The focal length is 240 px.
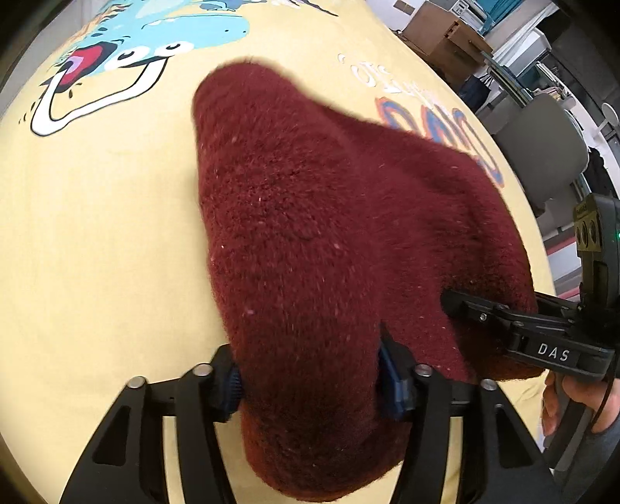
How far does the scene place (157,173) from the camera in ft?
0.508

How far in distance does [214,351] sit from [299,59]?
39.2 centimetres

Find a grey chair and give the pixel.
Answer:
[543, 131]

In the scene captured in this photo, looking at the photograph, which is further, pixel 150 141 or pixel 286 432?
pixel 150 141

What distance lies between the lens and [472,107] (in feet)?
3.613

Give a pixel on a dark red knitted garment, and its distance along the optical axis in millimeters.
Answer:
(310, 213), 83 millimeters

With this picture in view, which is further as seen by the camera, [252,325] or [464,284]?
[464,284]

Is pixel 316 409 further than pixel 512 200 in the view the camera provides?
No

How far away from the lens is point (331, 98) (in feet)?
0.811

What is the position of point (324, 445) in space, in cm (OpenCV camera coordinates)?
(0.5, 7.0, 7.1)

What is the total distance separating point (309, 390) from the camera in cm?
7.1

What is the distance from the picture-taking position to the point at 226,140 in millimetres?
96

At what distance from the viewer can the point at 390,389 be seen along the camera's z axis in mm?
71

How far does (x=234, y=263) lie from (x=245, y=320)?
2.1 cm

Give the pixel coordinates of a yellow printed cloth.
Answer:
[97, 232]

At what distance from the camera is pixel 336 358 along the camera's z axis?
73mm

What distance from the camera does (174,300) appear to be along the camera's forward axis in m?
0.135

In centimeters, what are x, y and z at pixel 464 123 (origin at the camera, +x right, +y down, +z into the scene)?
(36.4, -32.8, 40.6)

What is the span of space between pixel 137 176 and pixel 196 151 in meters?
0.056

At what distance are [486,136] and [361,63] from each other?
402 millimetres
